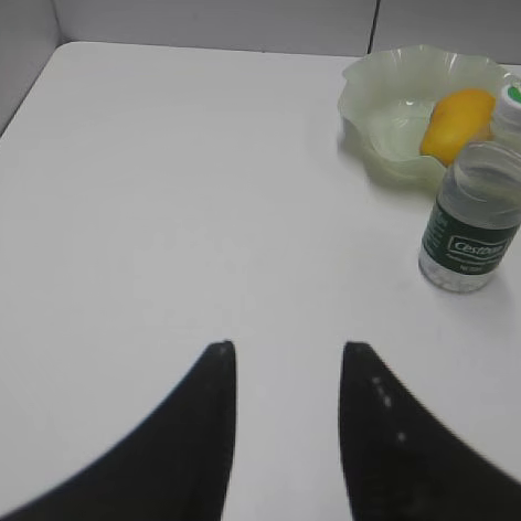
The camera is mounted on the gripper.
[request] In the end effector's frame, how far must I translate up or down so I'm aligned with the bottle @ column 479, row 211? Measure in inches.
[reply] Down: 1.7 inches
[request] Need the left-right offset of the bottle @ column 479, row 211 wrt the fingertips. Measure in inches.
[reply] Right: 5.4 inches
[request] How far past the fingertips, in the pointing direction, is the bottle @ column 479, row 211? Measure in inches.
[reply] 10.3 inches
